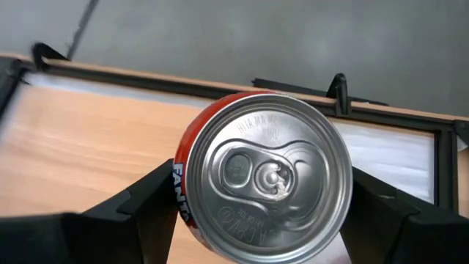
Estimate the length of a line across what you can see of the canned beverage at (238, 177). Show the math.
Actual span ≈ 6.2 cm
Endpoints: (174, 177), (351, 177)
Span in the image = 351 − 174 = 177 px
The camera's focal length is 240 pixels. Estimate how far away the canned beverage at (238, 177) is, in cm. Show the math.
Distance from the camera = focal length × actual span ÷ span in the image = 240 × 6.2 ÷ 177 = 8.4 cm
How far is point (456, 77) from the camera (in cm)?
120.9
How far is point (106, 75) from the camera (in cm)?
50.3
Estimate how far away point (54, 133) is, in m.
0.32
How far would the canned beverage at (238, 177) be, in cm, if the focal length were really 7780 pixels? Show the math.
Distance from the camera = focal length × actual span ÷ span in the image = 7780 × 6.2 ÷ 177 = 272.5 cm
